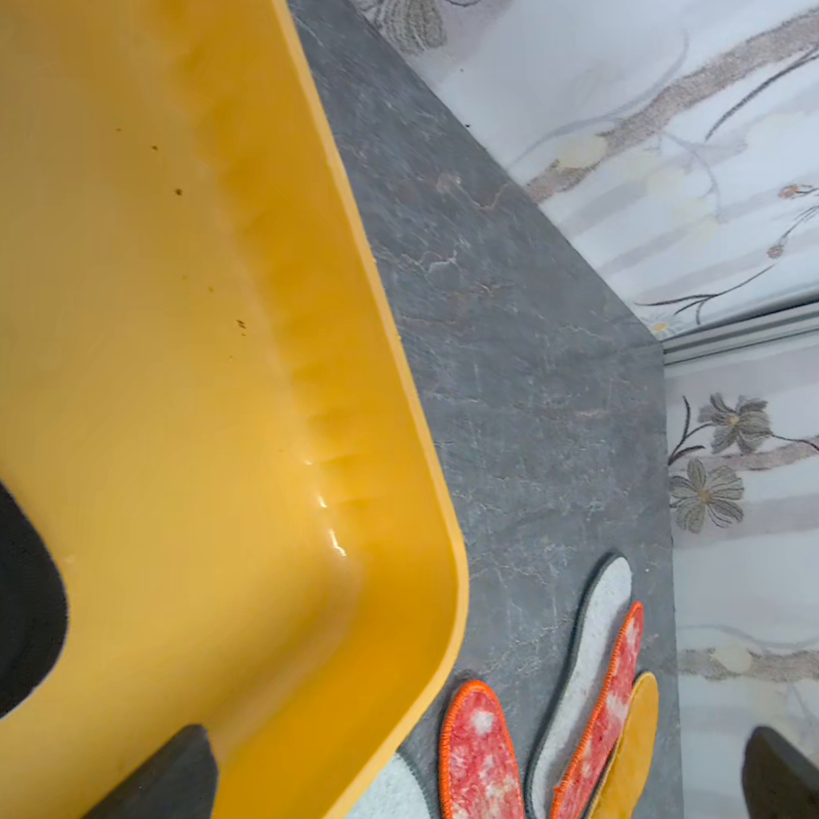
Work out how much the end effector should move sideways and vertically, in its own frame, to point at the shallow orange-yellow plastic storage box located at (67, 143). The sideways and vertical offset from the gripper's axis to the shallow orange-yellow plastic storage box located at (67, 143) is 15.5 centimetres to the left and 9.5 centimetres up.
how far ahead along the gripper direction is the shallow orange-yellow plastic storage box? The shallow orange-yellow plastic storage box is 16.4 centimetres ahead.
